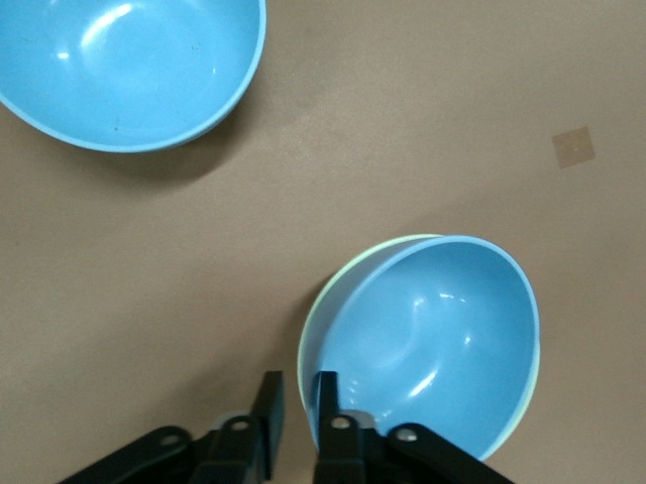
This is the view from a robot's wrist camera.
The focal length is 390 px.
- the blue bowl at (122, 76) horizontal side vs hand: Left.
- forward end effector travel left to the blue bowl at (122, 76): 7 cm.
